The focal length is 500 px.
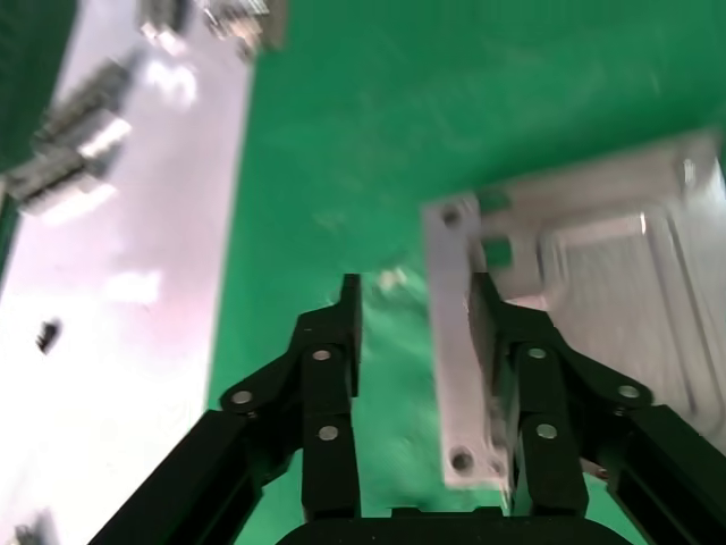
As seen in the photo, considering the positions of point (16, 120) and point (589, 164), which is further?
point (16, 120)

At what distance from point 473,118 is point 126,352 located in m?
0.397

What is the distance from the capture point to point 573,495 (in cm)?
7.9

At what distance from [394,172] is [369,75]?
7.5 cm

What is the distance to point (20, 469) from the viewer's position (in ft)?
1.648

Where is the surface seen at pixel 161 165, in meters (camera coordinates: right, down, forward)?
(-0.226, -0.120, 0.563)

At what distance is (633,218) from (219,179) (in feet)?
1.342

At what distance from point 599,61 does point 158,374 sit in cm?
41.9

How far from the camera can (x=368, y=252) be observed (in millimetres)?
262

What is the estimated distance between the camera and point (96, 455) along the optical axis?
457mm

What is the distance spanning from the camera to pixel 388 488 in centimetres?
21.7

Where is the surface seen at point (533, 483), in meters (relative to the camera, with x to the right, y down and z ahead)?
(0.029, 0.035, 0.081)

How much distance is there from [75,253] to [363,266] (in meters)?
0.463

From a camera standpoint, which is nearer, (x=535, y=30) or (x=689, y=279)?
(x=689, y=279)

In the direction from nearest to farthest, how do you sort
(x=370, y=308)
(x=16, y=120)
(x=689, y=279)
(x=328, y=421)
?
1. (x=328, y=421)
2. (x=689, y=279)
3. (x=370, y=308)
4. (x=16, y=120)

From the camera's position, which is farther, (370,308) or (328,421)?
(370,308)

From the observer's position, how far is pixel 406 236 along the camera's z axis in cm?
25.5

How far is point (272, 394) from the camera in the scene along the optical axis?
0.354 feet

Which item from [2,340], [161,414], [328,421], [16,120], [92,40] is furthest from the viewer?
[16,120]

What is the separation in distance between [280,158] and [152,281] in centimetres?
25.7

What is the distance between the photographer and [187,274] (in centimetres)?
48.0

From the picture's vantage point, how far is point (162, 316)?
477 millimetres

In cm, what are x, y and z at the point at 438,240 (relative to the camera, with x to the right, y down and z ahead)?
(3.5, -1.5, 22.8)
